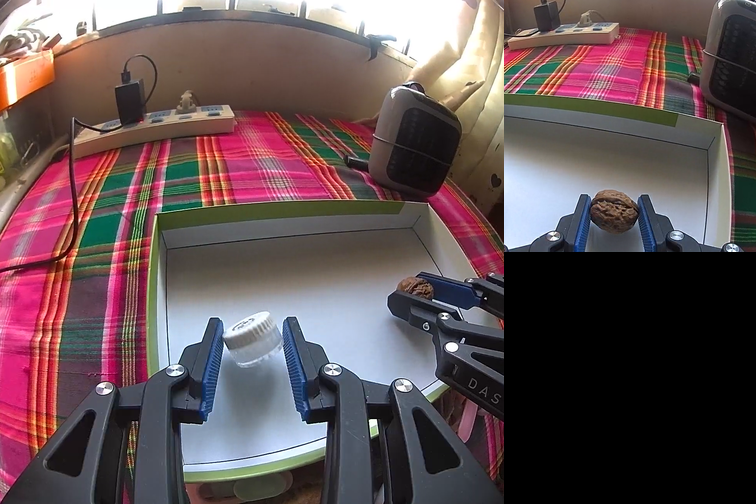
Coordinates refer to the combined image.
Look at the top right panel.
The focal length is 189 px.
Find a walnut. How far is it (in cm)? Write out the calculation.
Pixel: (614, 216)
Endpoints: (591, 201), (636, 221)
Span in pixels = √((636 − 591)² + (221 − 201)²) = 49 px
Real span ≈ 2.9 cm
Depth = focal length × real span ÷ span in pixels = 189 × 2.9 ÷ 49 = 11.2 cm
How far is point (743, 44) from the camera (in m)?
0.12
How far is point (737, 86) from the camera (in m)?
0.15
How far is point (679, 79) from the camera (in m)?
0.22
